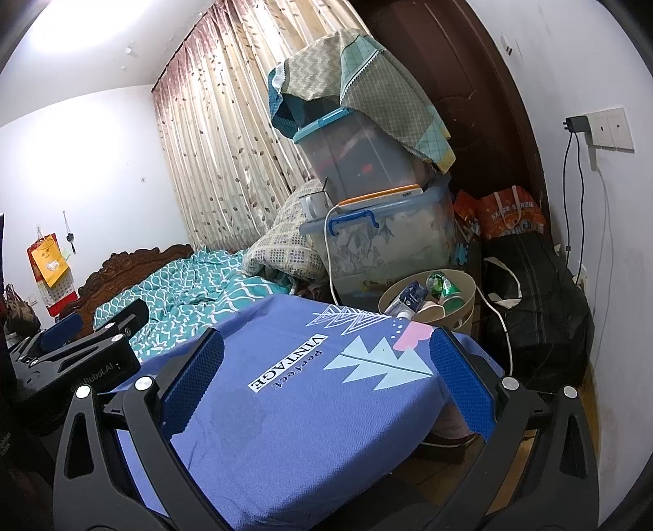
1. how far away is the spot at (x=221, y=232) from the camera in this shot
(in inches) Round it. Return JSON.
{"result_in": 86}
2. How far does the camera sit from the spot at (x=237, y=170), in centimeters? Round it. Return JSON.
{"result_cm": 178}
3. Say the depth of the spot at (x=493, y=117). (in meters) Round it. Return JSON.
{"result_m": 1.01}
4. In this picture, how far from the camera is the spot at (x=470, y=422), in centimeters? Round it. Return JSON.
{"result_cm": 7}
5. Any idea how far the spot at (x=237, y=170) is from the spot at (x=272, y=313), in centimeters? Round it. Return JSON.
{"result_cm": 147}
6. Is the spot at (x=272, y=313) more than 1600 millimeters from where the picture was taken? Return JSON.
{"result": false}
